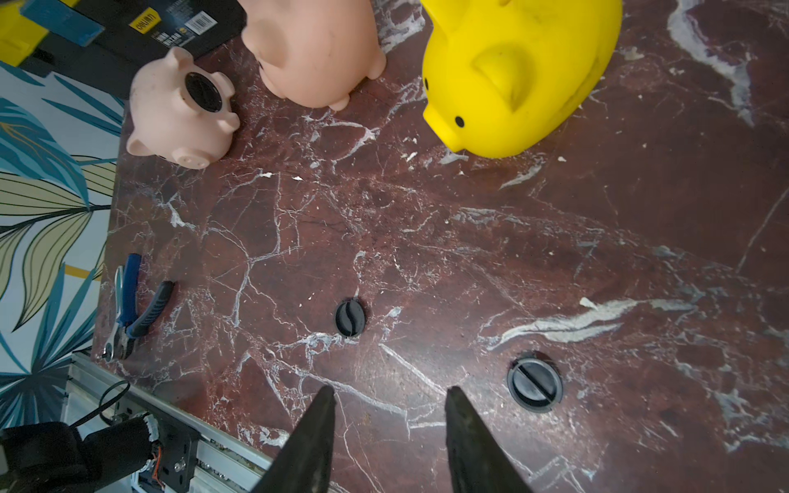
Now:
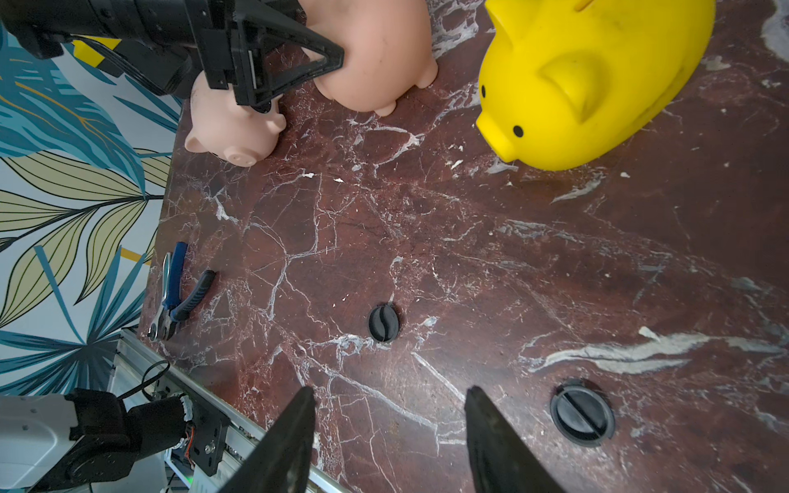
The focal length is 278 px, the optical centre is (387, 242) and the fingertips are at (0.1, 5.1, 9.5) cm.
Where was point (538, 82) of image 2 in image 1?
[472, 73]
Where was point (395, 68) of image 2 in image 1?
[344, 62]
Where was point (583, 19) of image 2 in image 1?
[507, 13]
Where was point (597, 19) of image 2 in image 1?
[519, 13]
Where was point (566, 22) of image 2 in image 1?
[493, 16]
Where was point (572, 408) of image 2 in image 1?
[527, 379]
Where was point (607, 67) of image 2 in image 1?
[531, 59]
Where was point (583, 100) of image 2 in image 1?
[510, 89]
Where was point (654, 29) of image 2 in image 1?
[569, 23]
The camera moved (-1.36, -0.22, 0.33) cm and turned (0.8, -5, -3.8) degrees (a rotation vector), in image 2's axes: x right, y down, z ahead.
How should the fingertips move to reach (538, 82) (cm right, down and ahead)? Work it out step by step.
Match in image 1: (472, 73)
Lens distortion: small
Without the rotation = (472, 73) rotated by (-0.8, 5, 3.8) degrees = (510, 80)
Disparity in x = 510 − 538 = -28 px
Pixels from centre = 510 − 387 = 123 px
Depth = (focal length × move right − pixels from centre × move ahead) ÷ disparity = (278 × (-1.36) − 123 × 0.33) ÷ (-28) = (-378.08 − 40.59) ÷ (-28) = -418.67 ÷ (-28) = 15.0 cm
Right of the camera ≈ 8.2 cm
Down from the camera ≈ -8.1 cm
From the fingertips = (right, down, depth) − fingertips = (8.2, -8.1, 15.0) − (0.1, 5.1, 9.5) = (8.1, -13.2, 5.5) cm
Between the fingers? no
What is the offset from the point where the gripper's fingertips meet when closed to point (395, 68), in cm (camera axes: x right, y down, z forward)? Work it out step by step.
Match in image 1: (344, 62)
Lens distortion: small
Without the rotation = (344, 62) rotated by (-0.8, 5, 3.8) degrees = (380, 67)
Disparity in x = 380 − 395 = -15 px
Pixels from centre = 380 − 387 = -7 px
Depth = (focal length × move right − pixels from centre × move ahead) ÷ disparity = (278 × (-1.36) − (-7) × 0.33) ÷ (-15) = (-378.08 − (-2.31)) ÷ (-15) = -375.77 ÷ (-15) = 25.1 cm
Right of the camera ≈ 0.7 cm
Down from the camera ≈ -14.7 cm
From the fingertips = (right, down, depth) − fingertips = (0.7, -14.7, 25.1) − (0.1, 5.1, 9.5) = (0.6, -19.8, 15.6) cm
Between the fingers? no
